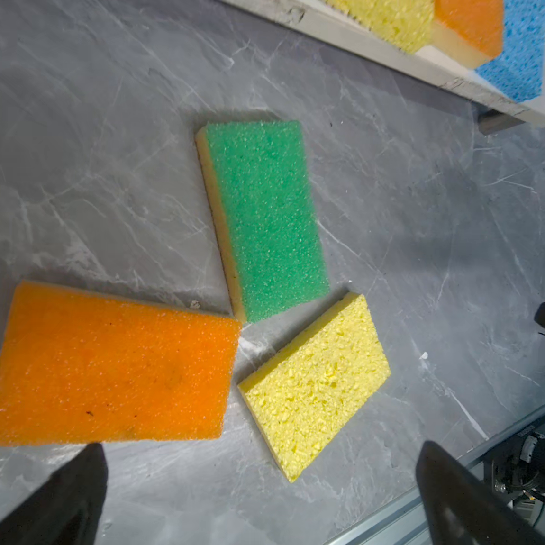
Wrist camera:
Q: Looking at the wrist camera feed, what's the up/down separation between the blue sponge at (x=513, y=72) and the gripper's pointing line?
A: 110 mm up
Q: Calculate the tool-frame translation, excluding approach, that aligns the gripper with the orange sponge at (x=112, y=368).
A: 75 mm left / 23 mm down
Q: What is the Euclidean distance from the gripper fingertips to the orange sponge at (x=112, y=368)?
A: Approx. 103 mm
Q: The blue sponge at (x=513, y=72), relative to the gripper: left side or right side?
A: Right
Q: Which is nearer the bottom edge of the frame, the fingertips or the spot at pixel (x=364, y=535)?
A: The spot at pixel (x=364, y=535)
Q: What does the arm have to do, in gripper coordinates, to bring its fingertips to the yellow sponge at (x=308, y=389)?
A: 35 mm right / 84 mm down / 112 mm forward
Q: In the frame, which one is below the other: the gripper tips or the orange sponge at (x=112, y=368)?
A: The gripper tips
